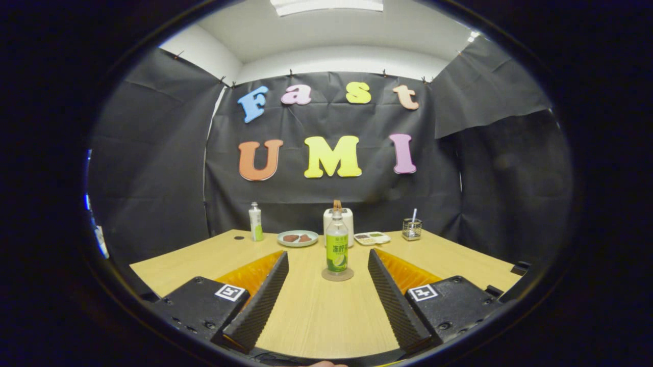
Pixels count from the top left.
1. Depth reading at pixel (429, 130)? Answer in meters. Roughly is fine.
0.97 metres
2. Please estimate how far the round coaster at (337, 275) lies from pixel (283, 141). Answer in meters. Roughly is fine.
0.89 metres
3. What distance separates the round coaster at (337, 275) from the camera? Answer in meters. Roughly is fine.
0.39 metres
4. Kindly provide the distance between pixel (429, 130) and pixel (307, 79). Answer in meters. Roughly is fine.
1.02 metres
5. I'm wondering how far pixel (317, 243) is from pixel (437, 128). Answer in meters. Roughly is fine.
1.22 metres
